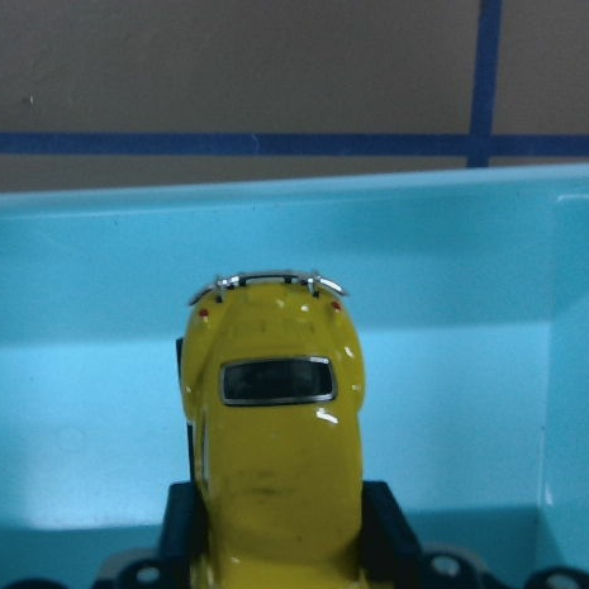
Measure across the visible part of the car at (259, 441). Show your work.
Physical size ≈ 4.0 cm
Edges: (192, 445), (361, 437)
Size in the image = √((361 − 192)² + (445 − 437)²) = 169 px
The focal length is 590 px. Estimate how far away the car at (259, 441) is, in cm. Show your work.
Depth = focal length × physical size ÷ size in the image = 590 × 4.0 ÷ 169 = 14.0 cm
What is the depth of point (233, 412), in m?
0.130
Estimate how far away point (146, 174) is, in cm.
27.2
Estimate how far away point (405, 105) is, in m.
0.267
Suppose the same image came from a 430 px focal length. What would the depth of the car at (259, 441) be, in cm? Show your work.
Depth = focal length × physical size ÷ size in the image = 430 × 4.0 ÷ 169 = 10.2 cm
